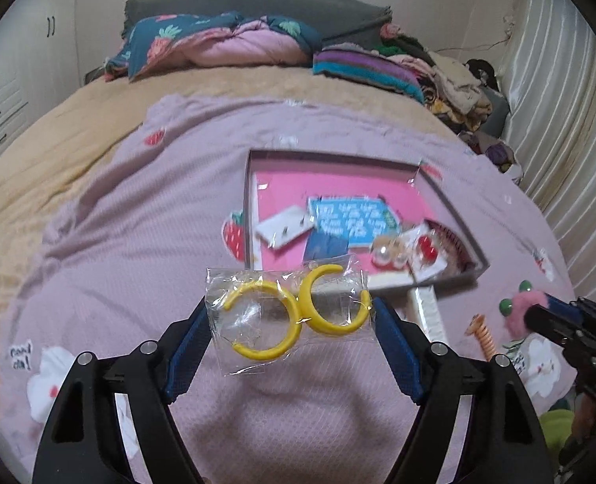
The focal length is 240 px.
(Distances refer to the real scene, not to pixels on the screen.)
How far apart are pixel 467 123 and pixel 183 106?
1896mm

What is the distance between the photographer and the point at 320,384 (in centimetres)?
17.7

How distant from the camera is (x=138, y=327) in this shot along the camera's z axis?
0.174 meters

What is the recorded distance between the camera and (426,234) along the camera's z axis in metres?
0.269

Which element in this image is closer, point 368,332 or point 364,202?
point 368,332

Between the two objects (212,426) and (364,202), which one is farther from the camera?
(364,202)

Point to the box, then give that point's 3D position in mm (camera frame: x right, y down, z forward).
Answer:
(456,220), at (243, -32, 315)

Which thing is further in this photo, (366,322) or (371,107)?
(371,107)

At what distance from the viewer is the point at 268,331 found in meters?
0.097

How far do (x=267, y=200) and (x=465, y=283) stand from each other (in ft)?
0.946

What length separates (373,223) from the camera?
1.018 ft

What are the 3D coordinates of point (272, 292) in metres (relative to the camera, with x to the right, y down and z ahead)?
(-0.011, 0.022, 0.104)

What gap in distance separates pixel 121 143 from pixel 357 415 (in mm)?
575

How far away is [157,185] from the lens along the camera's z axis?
27.9cm

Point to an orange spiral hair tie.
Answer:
(485, 333)

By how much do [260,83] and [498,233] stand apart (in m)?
0.842

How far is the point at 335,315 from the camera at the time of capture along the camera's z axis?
0.108 m

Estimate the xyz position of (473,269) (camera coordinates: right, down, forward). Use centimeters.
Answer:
(23.6, 3.7, 26.5)

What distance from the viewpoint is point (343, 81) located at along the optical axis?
0.924 metres
